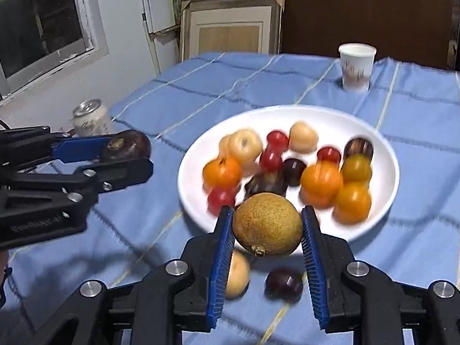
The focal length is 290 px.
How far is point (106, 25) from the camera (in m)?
1.254
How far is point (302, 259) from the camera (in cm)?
26.5
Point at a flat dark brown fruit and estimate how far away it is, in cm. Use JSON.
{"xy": [126, 145], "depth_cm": 18.0}
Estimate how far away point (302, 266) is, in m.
0.258
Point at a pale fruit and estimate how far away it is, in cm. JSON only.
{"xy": [237, 274], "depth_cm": 22.5}
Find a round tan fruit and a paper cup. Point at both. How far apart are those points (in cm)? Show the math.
Round tan fruit: at (265, 224), depth ≈ 10.5 cm
Paper cup: at (356, 68), depth ≈ 51.8 cm
Offset in the image plane ≈ 23.8 cm
Depth offset = 51.8 - 10.5 = 41.3 cm
Total distance = sqrt(offset in the image plane^2 + depth offset^2) = sqrt(23.8^2 + 41.3^2) = 47.7 cm
